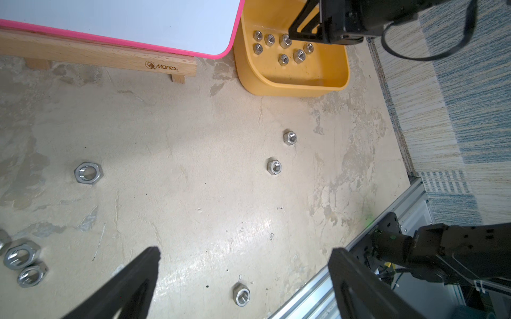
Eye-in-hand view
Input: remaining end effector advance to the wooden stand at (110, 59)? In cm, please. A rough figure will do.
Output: 16 centimeters in the pointing direction.
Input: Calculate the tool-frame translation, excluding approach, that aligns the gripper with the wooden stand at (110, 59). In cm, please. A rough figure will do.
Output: Move 15 centimeters to the left and 9 centimeters up.
